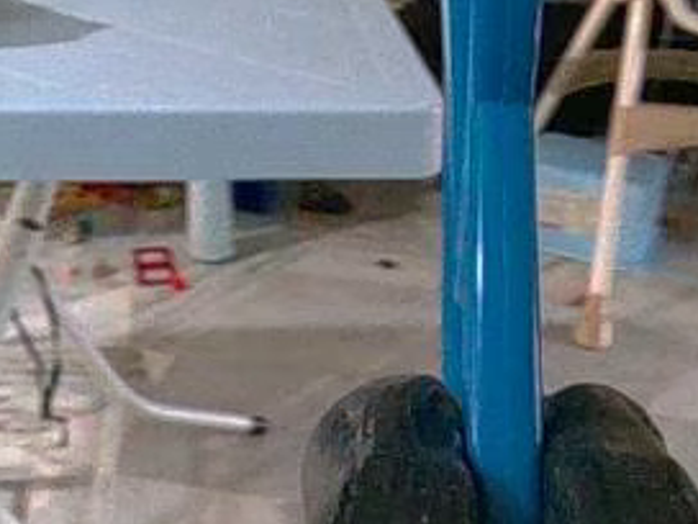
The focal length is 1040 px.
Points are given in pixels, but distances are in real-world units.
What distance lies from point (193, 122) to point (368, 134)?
3.78 inches

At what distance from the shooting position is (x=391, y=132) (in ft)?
1.955

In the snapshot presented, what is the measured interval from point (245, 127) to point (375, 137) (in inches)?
2.88

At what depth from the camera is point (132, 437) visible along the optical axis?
1.473 m

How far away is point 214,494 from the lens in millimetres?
1375

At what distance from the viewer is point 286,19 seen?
0.746m

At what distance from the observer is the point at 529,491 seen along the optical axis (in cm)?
7.7

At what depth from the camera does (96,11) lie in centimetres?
73.6

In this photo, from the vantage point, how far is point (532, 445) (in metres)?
0.080

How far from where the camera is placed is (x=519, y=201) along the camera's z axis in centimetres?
9.1

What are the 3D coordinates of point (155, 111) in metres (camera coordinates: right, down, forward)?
(-0.102, -0.078, 0.566)

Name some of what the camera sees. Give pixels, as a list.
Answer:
- blue bar [493,129]

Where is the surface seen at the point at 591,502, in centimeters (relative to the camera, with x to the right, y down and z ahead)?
(1.7, 1.7, 7.1)
